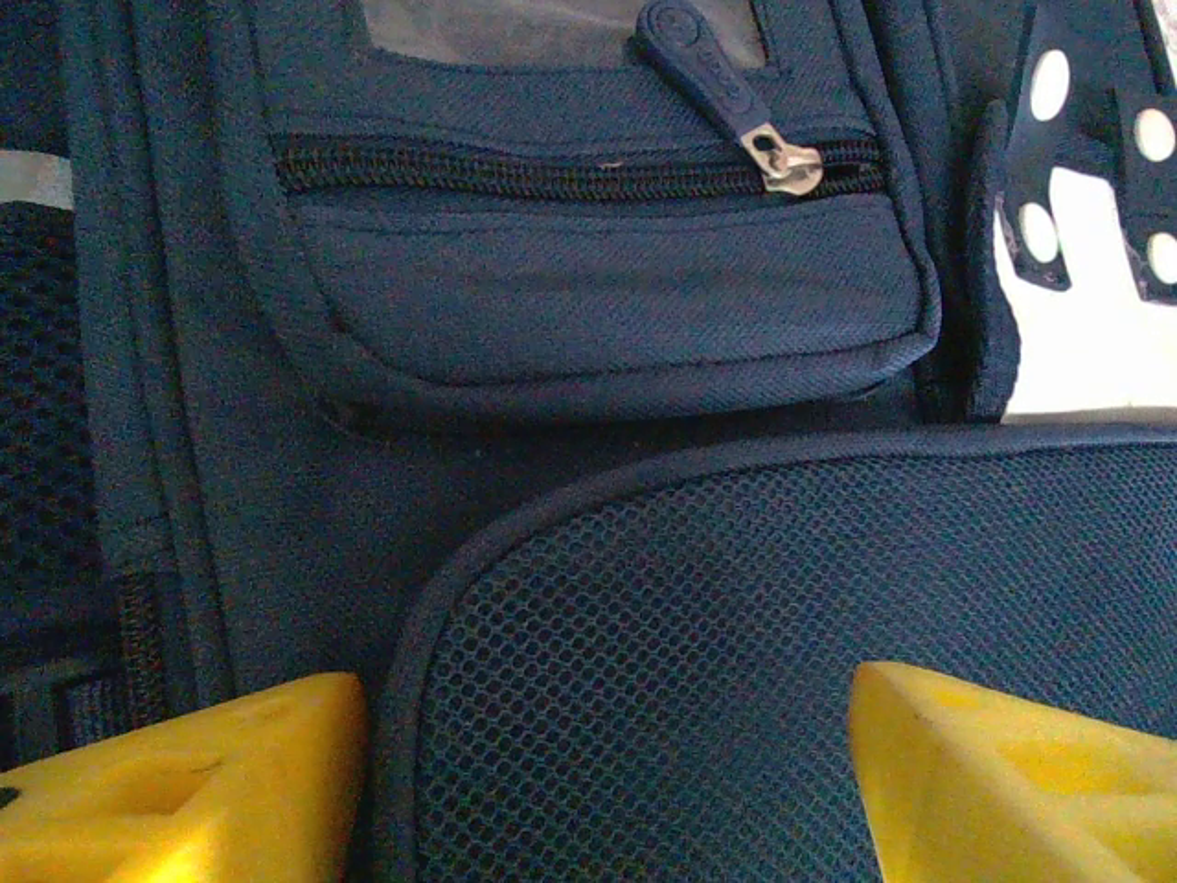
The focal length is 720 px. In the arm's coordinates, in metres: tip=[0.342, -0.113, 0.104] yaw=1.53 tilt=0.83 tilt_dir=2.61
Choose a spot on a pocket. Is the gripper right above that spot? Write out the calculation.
Pocket: at (497, 240)
Where the gripper would land: (591, 701)
Gap right in the image ~ -0.013 m
Gap up in the image ~ 0.071 m
Image right, in the arm's axes = (cos(yaw), sin(yaw)) = (cos(1.53), sin(1.53)) = (0.041, 0.999)
Image up, in the arm's axes = (-sin(yaw), cos(yaw)) = (-0.999, 0.041)
Move = gap right * image right + gap up * image up = -0.013 * (0.041, 0.999) + 0.071 * (-0.999, 0.041) = (-0.071, -0.010) m
Target = tip + move = (0.342, -0.113) + (-0.071, -0.010) = (0.271, -0.123) m
Length of the move = sqrt((-0.071)**2 + (-0.010)**2) = 0.072 m
Lined up (within 0.02 m)? 0.072 >= 0.02, so no
